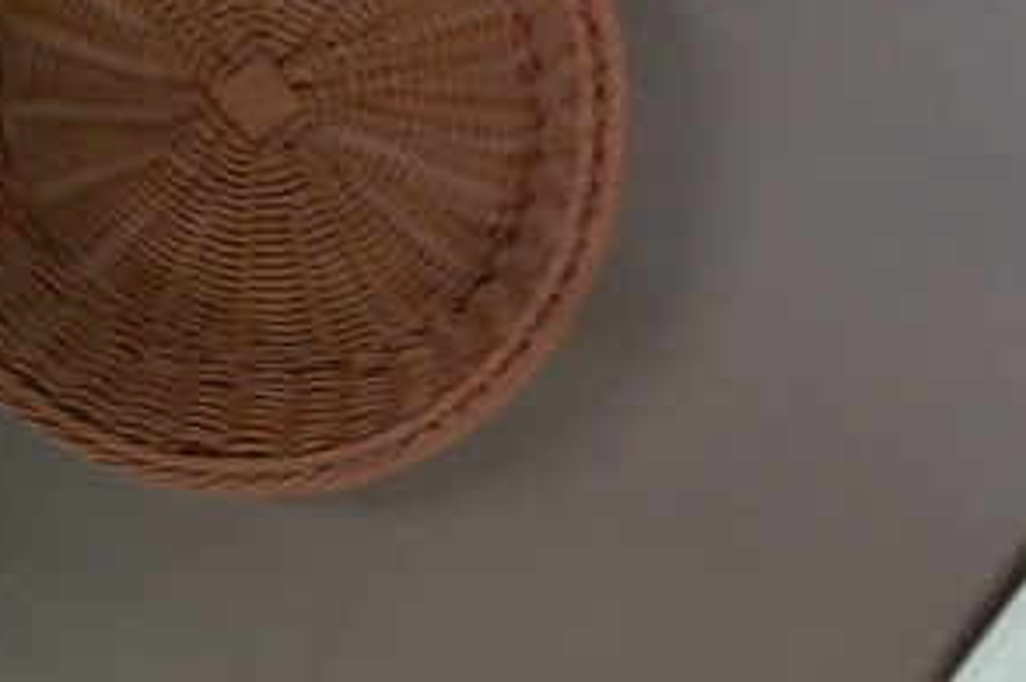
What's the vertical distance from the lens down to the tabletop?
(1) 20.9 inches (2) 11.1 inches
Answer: 1
